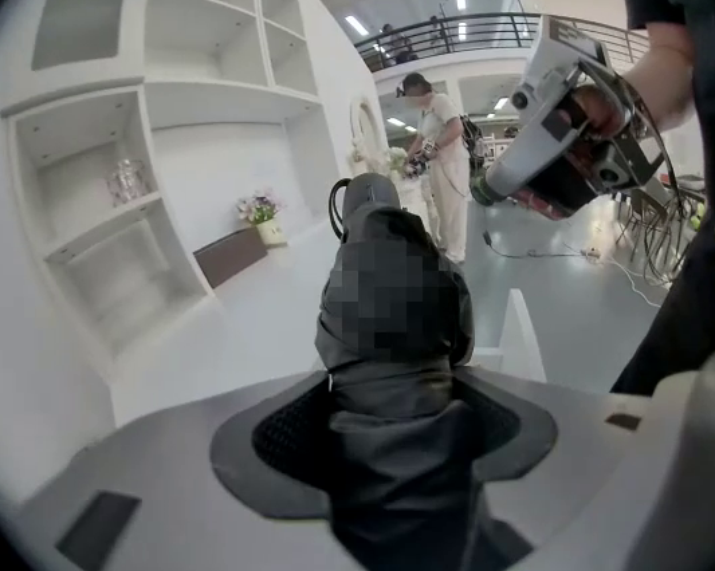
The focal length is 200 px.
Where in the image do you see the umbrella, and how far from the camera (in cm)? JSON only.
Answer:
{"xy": [392, 322], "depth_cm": 8.7}

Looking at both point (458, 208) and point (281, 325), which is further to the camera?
point (458, 208)

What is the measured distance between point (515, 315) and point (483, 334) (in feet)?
3.493

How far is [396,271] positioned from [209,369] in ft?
0.965

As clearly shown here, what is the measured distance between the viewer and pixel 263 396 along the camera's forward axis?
80 mm

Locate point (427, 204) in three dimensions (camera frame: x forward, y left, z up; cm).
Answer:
(165.0, -62.1, 73.1)

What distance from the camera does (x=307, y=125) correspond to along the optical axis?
0.754m

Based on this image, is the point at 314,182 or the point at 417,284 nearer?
the point at 417,284

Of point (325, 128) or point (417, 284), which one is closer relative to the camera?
point (417, 284)

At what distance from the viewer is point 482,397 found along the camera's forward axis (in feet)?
0.232

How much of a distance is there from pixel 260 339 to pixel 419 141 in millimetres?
1736

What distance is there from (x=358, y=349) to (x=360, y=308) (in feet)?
0.061

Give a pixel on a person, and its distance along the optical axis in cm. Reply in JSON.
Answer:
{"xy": [433, 176], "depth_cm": 147.7}

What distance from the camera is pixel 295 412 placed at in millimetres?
80

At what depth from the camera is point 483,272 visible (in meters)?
1.559

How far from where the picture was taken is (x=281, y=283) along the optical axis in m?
0.415

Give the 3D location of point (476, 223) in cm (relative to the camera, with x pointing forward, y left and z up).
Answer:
(247.4, -169.0, 87.6)

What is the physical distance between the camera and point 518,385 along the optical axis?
0.220 ft

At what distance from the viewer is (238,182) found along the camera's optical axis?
2.165 ft
